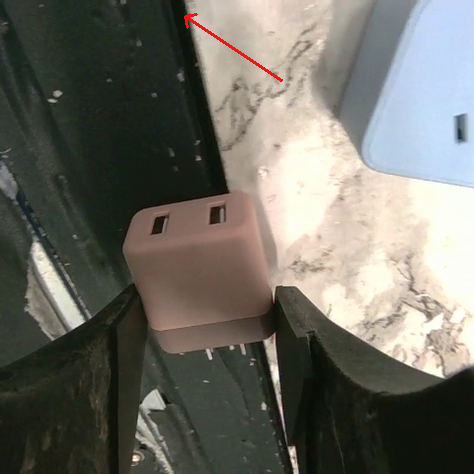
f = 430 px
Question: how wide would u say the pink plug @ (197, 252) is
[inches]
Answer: 1.5 in

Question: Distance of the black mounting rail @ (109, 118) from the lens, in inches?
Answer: 4.9 in

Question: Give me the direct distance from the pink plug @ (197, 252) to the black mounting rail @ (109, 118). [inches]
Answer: 1.8 in

